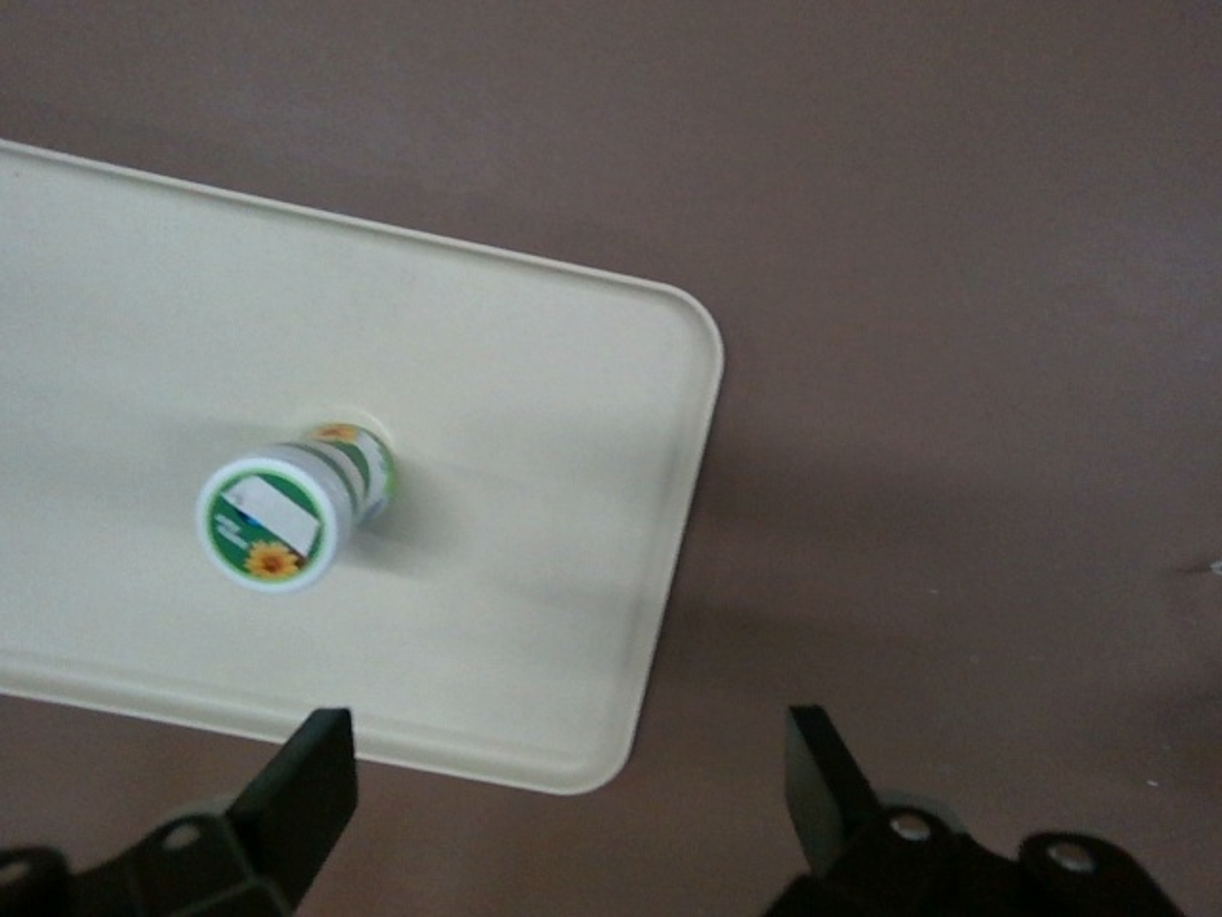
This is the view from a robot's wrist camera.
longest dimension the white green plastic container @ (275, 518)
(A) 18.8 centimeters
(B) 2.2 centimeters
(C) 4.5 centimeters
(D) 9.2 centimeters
(D) 9.2 centimeters
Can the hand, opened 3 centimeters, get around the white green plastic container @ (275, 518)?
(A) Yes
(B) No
(B) No
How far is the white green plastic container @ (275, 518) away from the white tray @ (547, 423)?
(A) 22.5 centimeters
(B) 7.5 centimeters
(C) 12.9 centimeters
(C) 12.9 centimeters
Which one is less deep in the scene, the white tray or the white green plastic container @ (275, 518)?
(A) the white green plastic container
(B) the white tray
(A) the white green plastic container
